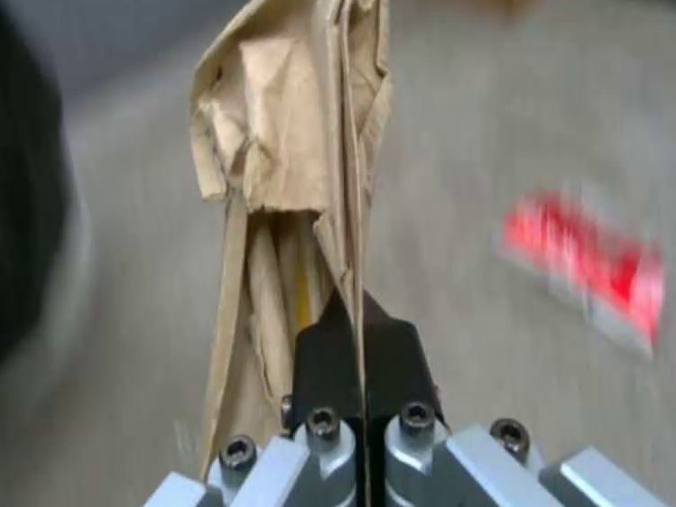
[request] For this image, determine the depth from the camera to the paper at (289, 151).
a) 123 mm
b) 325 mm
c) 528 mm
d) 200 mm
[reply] a
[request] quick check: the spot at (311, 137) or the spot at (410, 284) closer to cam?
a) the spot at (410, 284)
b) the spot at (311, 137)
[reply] b
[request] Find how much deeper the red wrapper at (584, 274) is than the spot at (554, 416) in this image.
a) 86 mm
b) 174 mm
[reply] a
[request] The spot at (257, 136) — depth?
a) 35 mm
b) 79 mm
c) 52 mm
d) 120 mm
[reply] d
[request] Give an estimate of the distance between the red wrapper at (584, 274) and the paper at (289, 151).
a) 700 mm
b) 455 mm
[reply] b
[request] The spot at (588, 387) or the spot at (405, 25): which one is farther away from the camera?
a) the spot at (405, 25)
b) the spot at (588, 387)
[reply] a
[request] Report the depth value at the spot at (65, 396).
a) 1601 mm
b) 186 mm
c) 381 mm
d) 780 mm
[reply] c
